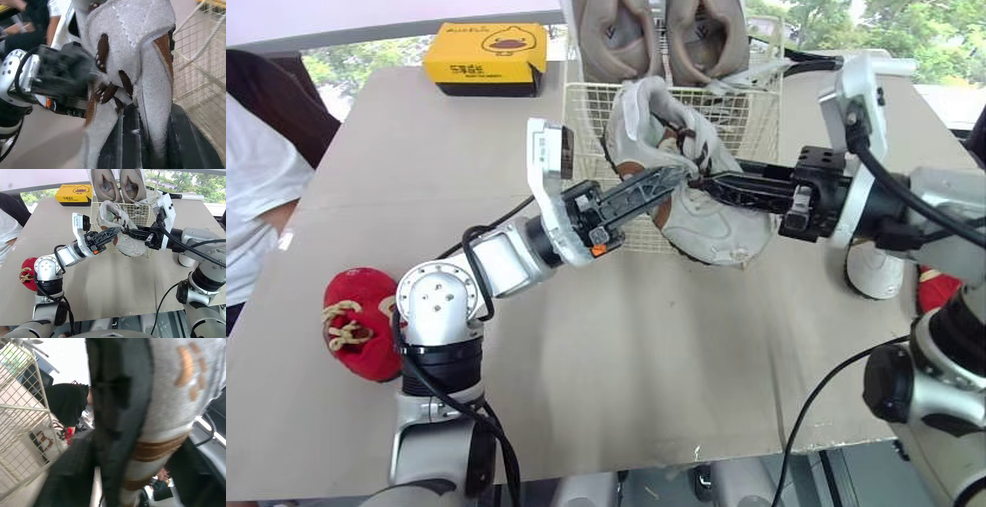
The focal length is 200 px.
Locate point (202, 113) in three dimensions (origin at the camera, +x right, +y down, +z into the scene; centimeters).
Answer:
(14.7, 4.8, 31.4)

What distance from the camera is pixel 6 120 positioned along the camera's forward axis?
0.994 feet

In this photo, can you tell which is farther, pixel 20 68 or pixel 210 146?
pixel 20 68

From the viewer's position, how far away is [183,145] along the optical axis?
0.06 meters

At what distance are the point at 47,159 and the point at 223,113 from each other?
11.72 inches

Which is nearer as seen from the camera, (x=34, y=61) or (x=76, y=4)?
(x=76, y=4)

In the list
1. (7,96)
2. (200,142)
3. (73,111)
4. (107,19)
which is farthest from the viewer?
(7,96)

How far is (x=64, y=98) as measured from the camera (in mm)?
171

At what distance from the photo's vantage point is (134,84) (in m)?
0.08

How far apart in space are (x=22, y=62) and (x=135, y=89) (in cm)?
21.9

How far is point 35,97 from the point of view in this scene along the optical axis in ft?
0.88

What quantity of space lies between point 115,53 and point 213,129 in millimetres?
265

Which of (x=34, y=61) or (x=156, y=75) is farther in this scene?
(x=34, y=61)

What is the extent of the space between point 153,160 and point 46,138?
0.35 metres

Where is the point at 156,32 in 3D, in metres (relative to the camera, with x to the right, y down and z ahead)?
(0.016, -0.020, 0.075)

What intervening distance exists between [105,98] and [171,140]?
5.2 centimetres

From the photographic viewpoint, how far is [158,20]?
0.250 feet

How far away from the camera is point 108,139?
0.07m

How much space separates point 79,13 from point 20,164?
324 millimetres

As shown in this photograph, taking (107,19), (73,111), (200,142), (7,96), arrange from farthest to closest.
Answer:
(7,96) > (73,111) > (107,19) > (200,142)

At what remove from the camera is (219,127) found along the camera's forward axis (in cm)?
28.3

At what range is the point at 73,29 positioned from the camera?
0.626 ft

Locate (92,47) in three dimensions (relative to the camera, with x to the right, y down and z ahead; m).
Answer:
(-0.010, -0.019, 0.102)
